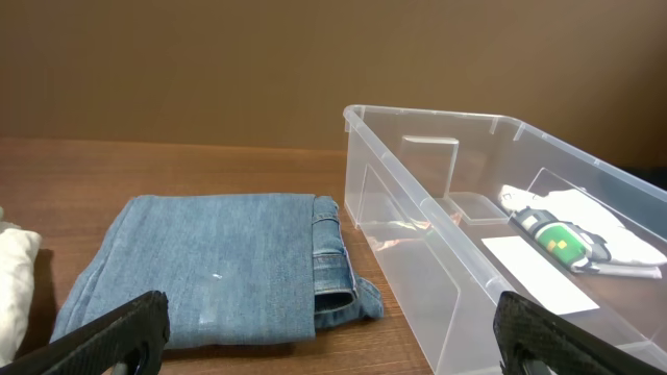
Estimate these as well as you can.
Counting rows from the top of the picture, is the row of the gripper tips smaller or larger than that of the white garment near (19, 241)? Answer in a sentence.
The row number is larger for the gripper tips.
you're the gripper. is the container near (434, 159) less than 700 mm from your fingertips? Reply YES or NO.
YES.
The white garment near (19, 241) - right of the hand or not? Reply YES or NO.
NO.
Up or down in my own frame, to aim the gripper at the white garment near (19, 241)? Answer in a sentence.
To aim directly at the white garment near (19, 241), the end effector must shift, in its own frame, down.
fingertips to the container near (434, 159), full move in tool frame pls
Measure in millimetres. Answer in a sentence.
The TCP reaches the container near (434, 159) after a tool-frame translation of 144 mm to the right, 107 mm down and 390 mm forward.
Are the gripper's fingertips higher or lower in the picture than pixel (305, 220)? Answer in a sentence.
The gripper's fingertips are lower in the picture.
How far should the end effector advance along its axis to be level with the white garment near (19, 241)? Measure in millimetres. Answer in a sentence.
Measured along the approach axis, the fingertips are short of the white garment near (19, 241) by 174 mm.
